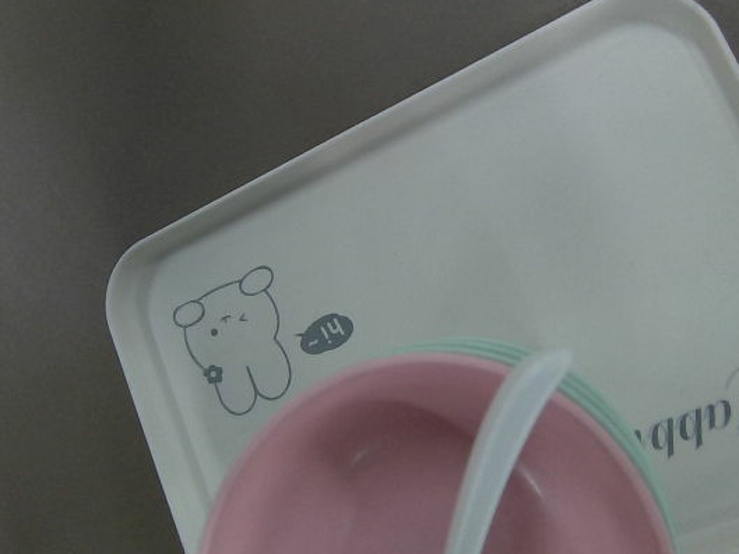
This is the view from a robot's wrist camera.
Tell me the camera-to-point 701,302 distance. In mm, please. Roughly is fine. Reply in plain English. 252 mm or so.
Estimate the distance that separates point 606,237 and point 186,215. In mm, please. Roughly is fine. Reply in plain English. Somewhere around 204 mm.
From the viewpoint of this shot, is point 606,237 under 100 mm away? No.
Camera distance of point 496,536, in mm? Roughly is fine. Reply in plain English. 226 mm or so.
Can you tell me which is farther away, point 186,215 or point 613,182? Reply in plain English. My answer is point 186,215.
